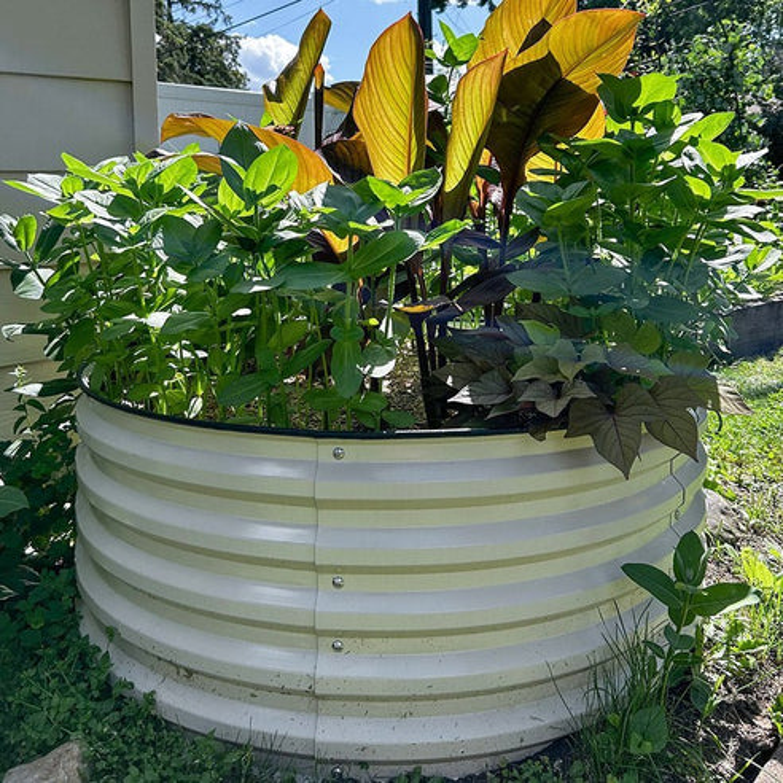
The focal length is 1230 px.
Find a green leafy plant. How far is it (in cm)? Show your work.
Location: (688, 613)
Edge pixels: (689, 532), (694, 705)
Apparent span = sqrt((694 - 689)^2 + (705 - 532)^2) = 173 px
Actual span ≈ 30.4 cm
Depth = focal length * actual span / apparent span = 1230 * 30.4 / 173 = 216.1 cm
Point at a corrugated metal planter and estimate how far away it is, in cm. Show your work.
Location: (365, 583)
Edge pixels: (78, 568), (642, 597)
Apparent span = sqrt((642 - 78)^2 + (597 - 568)^2) = 565 px
Actual span ≈ 93.4 cm
Depth = focal length * actual span / apparent span = 1230 * 93.4 / 565 = 203.3 cm
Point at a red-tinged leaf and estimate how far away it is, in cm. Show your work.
Location: (470, 132)
Edge pixels: (447, 218), (487, 59)
Apparent span = sqrt((487 - 447)^2 + (218 - 59)^2) = 164 px
Actual span ≈ 28.9 cm
Depth = focal length * actual span / apparent span = 1230 * 28.9 / 164 = 216.8 cm
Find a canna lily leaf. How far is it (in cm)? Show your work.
Location: (556, 86)
Edge pixels: (497, 161), (616, 10)
Apparent span = sqrt((616 - 497)^2 + (161 - 10)^2) = 192 px
Actual span ≈ 35.3 cm
Depth = focal length * actual span / apparent span = 1230 * 35.3 / 192 = 226.1 cm
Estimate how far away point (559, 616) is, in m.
2.094
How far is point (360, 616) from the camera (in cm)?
199.3
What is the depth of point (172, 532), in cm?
207.4
